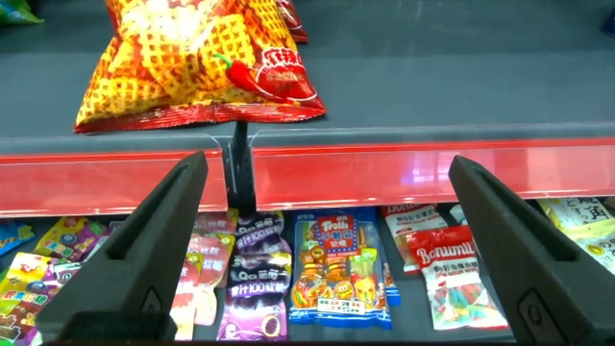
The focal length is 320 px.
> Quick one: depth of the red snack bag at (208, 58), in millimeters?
133
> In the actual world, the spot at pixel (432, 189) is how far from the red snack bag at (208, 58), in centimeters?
12.2
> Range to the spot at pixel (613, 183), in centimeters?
15.7
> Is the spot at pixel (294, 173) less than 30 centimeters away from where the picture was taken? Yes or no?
Yes
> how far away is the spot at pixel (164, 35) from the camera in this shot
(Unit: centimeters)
12.8
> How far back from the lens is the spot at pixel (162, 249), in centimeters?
8.2
